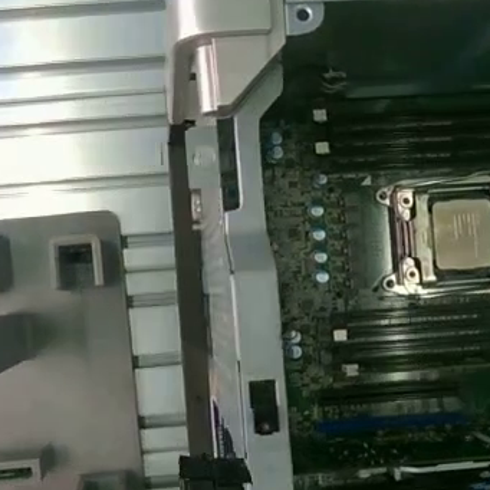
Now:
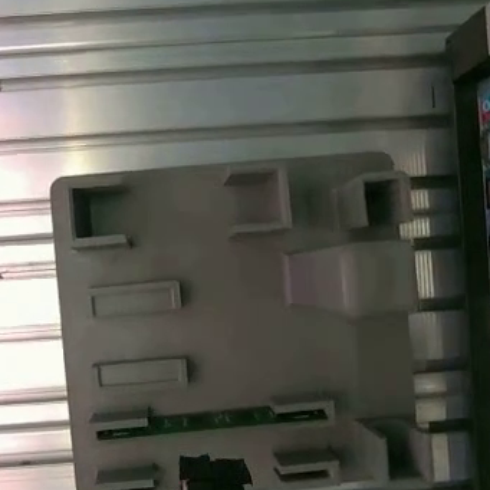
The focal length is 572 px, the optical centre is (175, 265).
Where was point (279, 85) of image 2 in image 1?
[9, 148]
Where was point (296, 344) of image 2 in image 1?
[18, 400]
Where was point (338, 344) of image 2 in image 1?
[60, 400]
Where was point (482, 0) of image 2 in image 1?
hidden
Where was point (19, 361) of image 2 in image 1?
out of view
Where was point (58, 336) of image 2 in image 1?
out of view
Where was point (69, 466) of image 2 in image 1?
out of view
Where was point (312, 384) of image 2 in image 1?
[34, 440]
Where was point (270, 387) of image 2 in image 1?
out of view
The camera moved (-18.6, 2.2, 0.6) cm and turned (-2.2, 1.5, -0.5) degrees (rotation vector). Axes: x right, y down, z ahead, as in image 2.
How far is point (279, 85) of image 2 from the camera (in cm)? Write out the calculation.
Same point in image 1: (9, 148)
Lens distortion: small
With the camera's turn undone = (9, 148) rotated by (2.2, -1.5, 0.5) degrees = (-8, 122)
Shift in x = -8 - 279 = -287 px
Pixels from centre = -8 - 175 = -183 px
Depth = (focal length * move right - pixels from centre * move ahead) / shift = (572 * (-18.6) - (-183) * 0.6) / (-287) = (-10639.2 - (-109.8)) / (-287) = -10529.4 / (-287) = 36.7 cm
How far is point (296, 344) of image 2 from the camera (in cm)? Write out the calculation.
Same point in image 1: (18, 400)
Lens distortion: small
With the camera's turn undone = (18, 400) rotated by (2.2, -1.5, 0.5) degrees = (2, 377)
Shift in x = 2 - 296 = -294 px
Pixels from centre = 2 - 175 = -173 px
Depth = (focal length * move right - pixels from centre * move ahead) / shift = (572 * (-18.6) - (-173) * 0.6) / (-294) = (-10639.2 - (-103.8)) / (-294) = -10535.4 / (-294) = 35.8 cm
